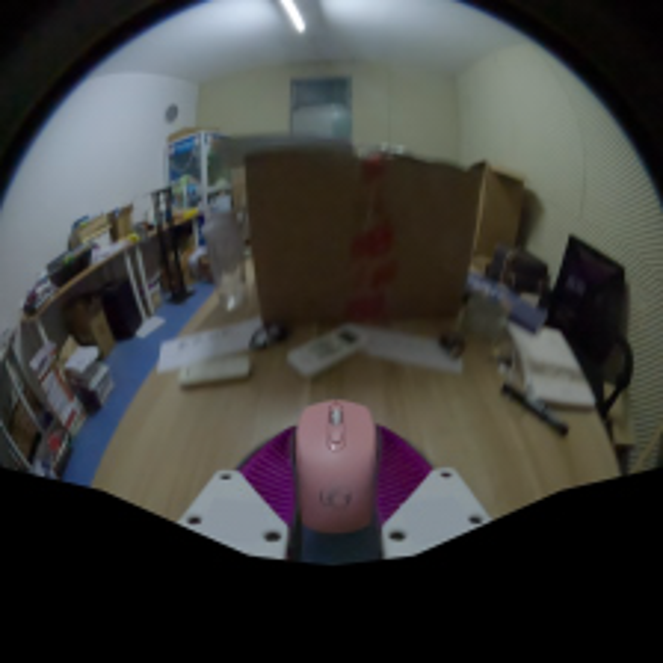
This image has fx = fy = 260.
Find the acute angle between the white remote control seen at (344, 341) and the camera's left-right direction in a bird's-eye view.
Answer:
40 degrees
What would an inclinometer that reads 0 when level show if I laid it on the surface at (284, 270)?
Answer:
89 degrees
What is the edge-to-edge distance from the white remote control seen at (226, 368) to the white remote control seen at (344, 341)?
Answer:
61 millimeters
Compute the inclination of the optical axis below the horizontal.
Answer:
34 degrees
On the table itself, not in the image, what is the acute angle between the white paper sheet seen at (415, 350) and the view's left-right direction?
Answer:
26 degrees
